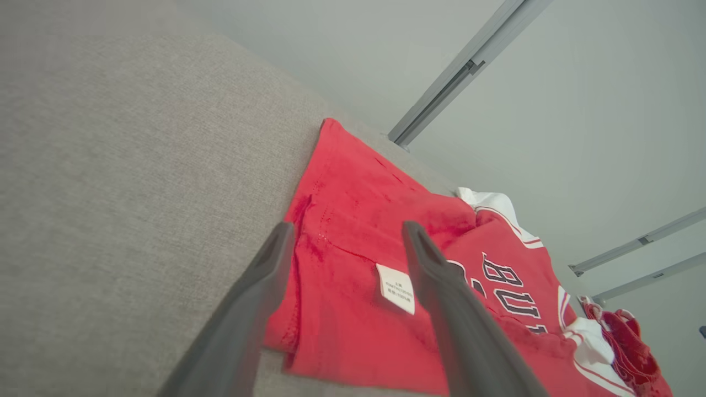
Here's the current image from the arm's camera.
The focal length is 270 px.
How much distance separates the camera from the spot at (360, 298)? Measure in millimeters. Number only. 161
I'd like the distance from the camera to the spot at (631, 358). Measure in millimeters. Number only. 369
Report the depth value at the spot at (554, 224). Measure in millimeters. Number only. 896
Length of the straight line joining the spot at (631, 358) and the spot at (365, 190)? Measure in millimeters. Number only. 488
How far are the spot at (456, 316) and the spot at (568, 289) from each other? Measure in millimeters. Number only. 519
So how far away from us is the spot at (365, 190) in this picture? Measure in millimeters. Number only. 237
